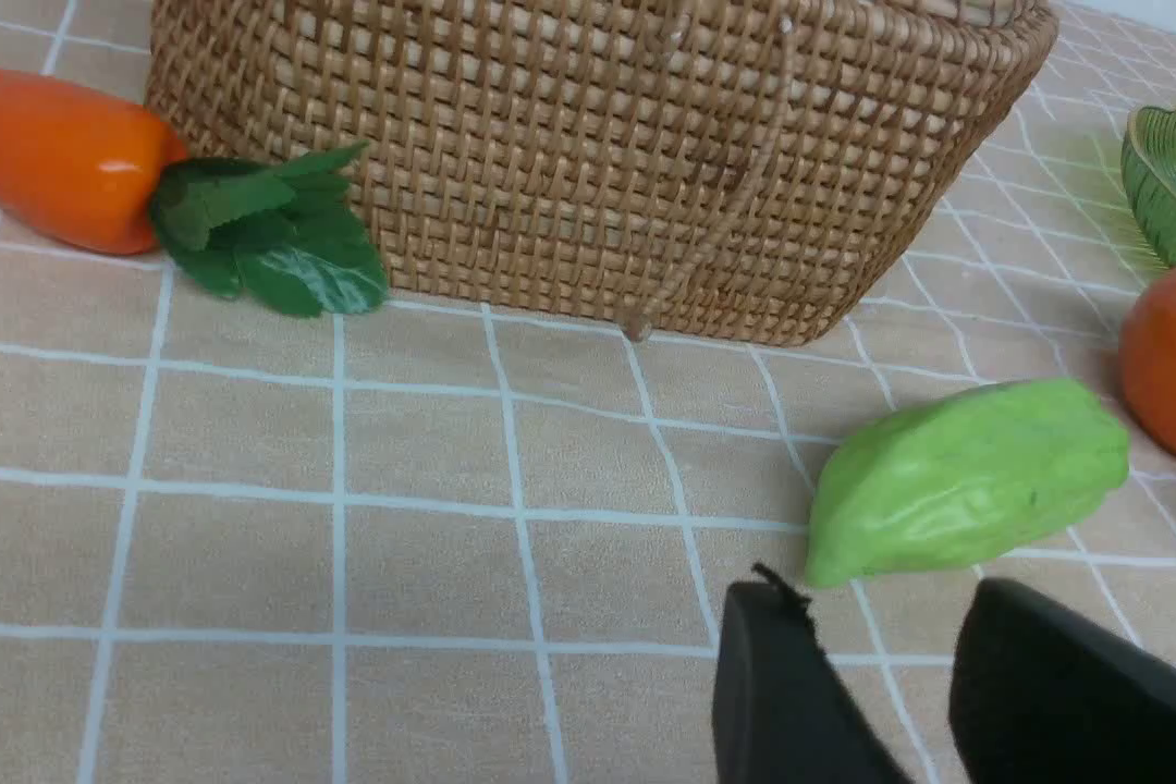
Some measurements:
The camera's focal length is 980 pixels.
**will need to grip the gourd near 969,479, how wide is it**
approximately 4.6 cm

